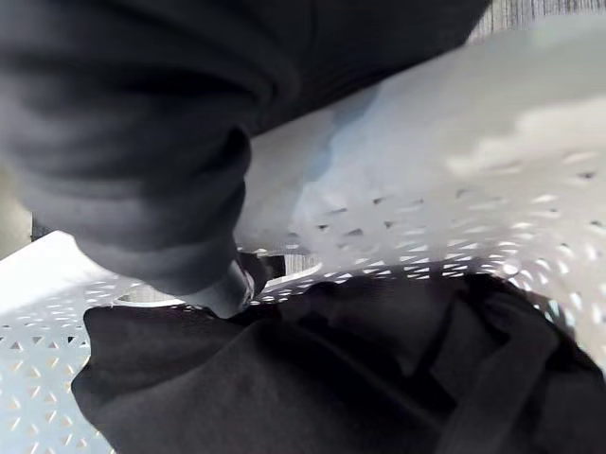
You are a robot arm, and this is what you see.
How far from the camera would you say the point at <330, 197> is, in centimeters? I'd say 7.2 centimeters.
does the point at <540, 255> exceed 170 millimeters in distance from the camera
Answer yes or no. No
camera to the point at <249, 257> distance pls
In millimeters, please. Estimated at 108 millimeters.
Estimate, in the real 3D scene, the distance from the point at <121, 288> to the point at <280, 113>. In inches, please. It's about 4.2 inches.
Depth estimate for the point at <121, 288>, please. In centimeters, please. Around 12.4 centimeters.
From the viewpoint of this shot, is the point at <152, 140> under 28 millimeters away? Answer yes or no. No
